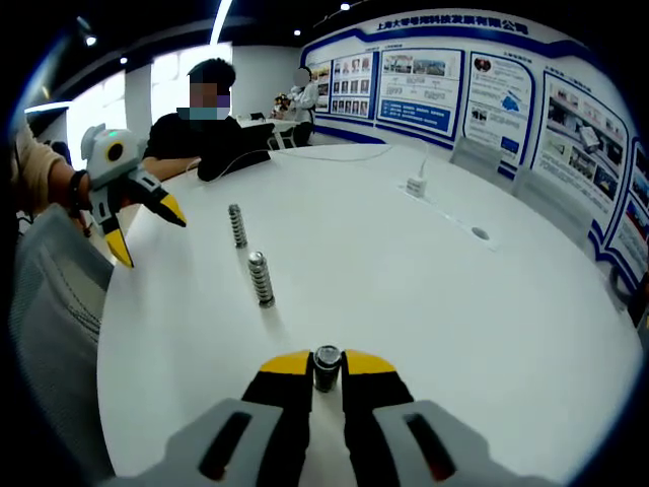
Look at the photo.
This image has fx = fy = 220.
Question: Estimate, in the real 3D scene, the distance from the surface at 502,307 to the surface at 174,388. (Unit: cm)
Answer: In the real scene, the surface at 502,307 and the surface at 174,388 are separated by 35.0 centimeters, point to point.

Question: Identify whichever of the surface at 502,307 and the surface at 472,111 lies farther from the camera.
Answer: For the surface at 502,307 versus the surface at 472,111, the deeper object is the surface at 472,111.

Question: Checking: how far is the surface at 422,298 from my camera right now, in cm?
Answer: The z-distance from the camera to the surface at 422,298 is 20.6 centimeters.

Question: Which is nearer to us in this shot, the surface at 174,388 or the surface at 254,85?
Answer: Depth-wise, of the surface at 174,388 and the surface at 254,85, the nearer is the surface at 174,388.

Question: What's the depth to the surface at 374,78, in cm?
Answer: The surface at 374,78 has a depth from the camera of 210.6 centimeters.

